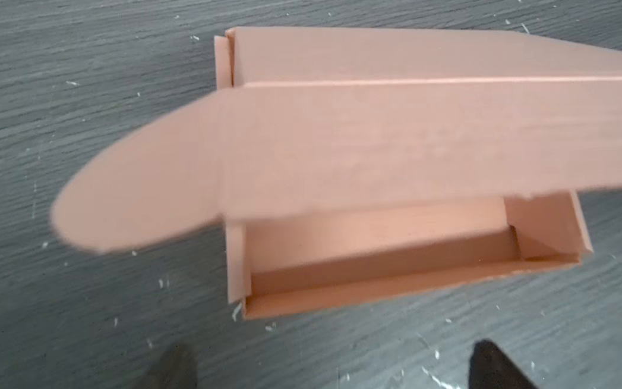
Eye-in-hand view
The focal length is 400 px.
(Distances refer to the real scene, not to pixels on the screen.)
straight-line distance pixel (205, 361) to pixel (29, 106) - 5.3 in
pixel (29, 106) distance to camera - 7.4 in
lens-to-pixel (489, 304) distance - 8.0 in
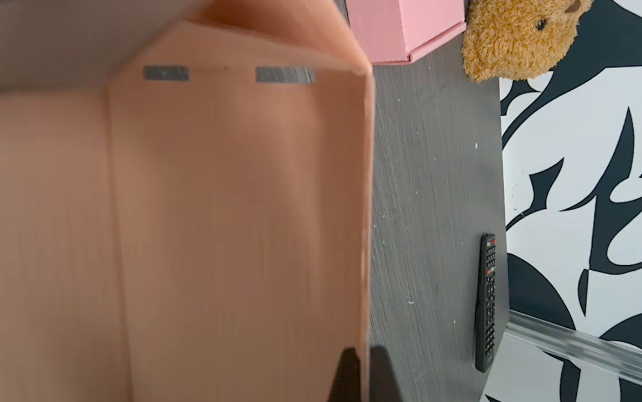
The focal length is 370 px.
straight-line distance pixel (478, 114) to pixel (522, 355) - 19.6 in
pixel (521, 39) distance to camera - 13.7 in
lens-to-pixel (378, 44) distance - 9.3 in
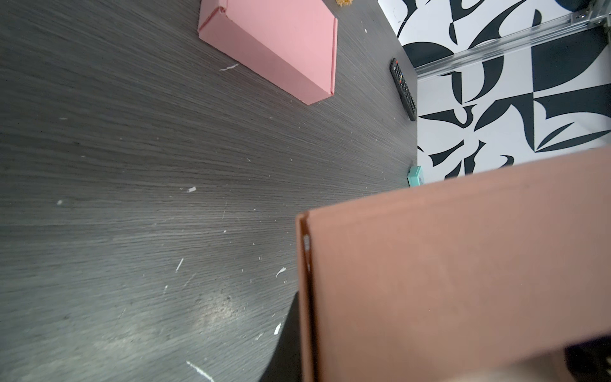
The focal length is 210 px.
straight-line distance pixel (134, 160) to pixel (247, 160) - 3.7 in
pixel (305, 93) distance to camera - 10.6 in
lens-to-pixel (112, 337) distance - 5.6 in
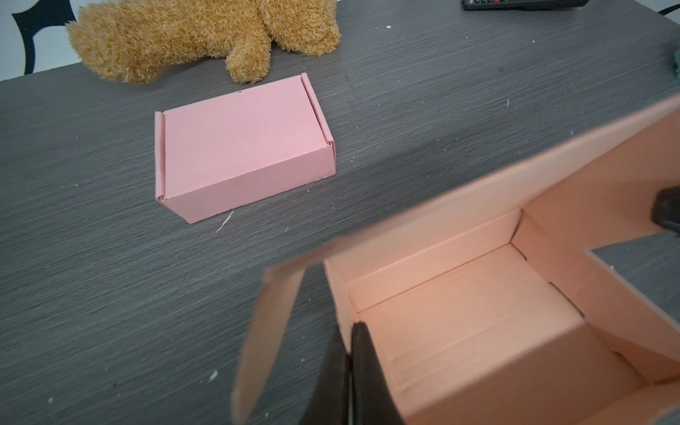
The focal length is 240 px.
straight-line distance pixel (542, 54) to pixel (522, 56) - 1.1 in
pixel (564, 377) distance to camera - 6.3 in
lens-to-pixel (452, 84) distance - 12.0 in
